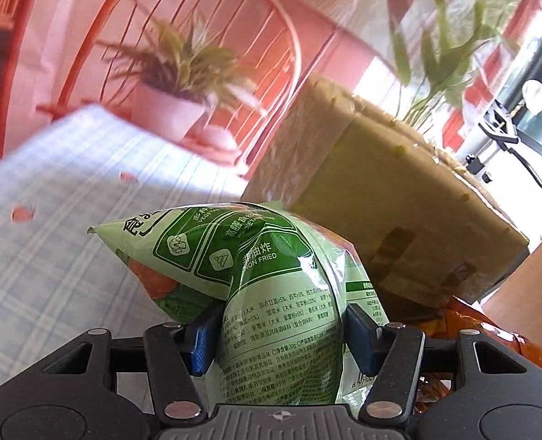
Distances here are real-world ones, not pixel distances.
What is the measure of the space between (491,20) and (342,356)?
86.7cm

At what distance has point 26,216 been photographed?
0.278m

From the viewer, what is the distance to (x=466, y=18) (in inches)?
22.83

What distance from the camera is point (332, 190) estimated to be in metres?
0.281

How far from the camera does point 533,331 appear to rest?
21.31 inches

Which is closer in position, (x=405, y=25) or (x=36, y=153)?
(x=36, y=153)

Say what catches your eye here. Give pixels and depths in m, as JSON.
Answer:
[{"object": "puffy green foil snack bag", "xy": [261, 284], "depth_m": 0.115}, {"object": "tall paper-wrapped cardboard box", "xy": [386, 202], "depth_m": 0.288}]

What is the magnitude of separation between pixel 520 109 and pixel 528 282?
4.942 ft

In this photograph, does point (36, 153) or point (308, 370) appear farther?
point (36, 153)

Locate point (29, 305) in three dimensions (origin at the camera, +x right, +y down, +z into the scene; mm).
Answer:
(-192, 66, 216)

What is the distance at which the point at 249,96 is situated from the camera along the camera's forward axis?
619 mm

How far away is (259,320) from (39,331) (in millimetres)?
202

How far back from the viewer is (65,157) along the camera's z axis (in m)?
0.377

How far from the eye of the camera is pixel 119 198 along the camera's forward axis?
375 millimetres

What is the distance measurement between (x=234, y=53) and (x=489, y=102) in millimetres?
669

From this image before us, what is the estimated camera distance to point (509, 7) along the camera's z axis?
0.566m

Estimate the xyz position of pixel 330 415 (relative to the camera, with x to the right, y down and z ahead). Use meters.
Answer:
(0.011, 0.037, 0.057)

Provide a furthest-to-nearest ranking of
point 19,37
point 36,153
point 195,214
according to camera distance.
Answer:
point 19,37 → point 36,153 → point 195,214
